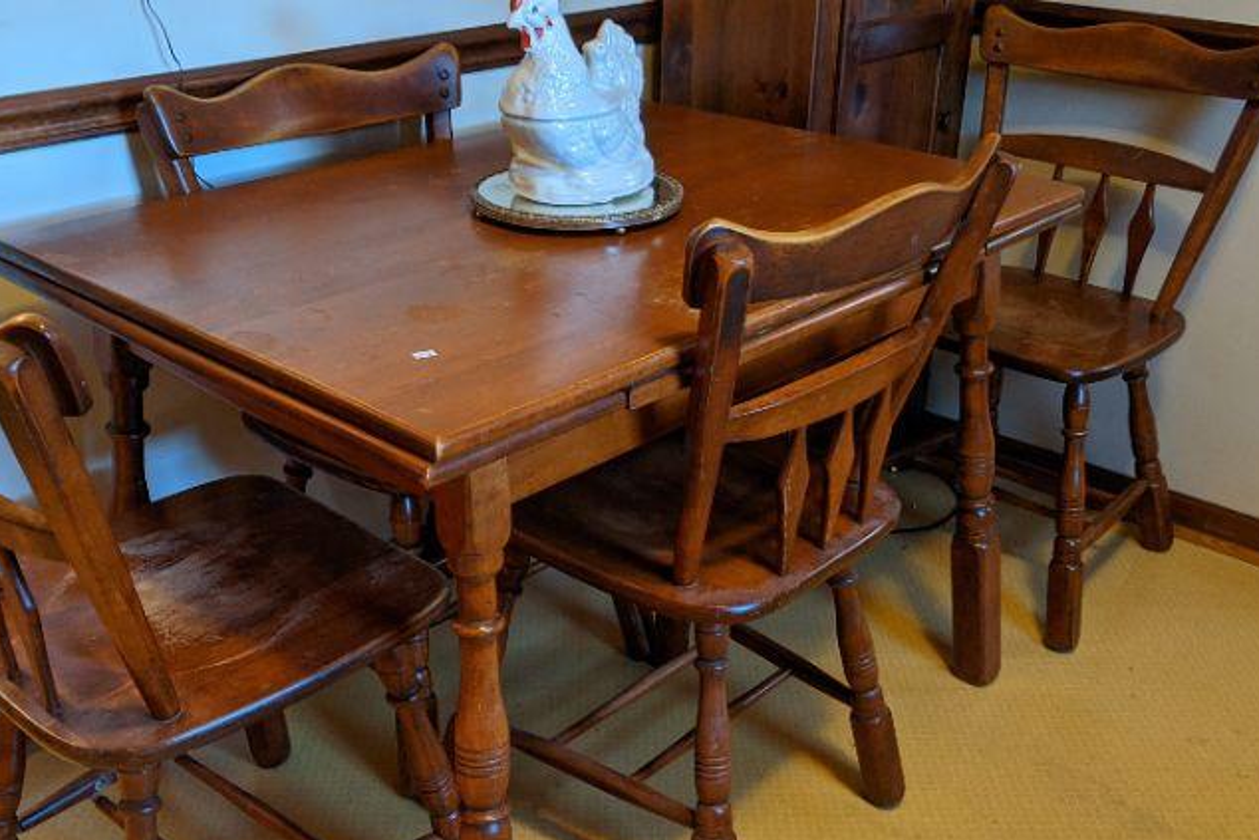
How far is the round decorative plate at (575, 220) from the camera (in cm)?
168.1
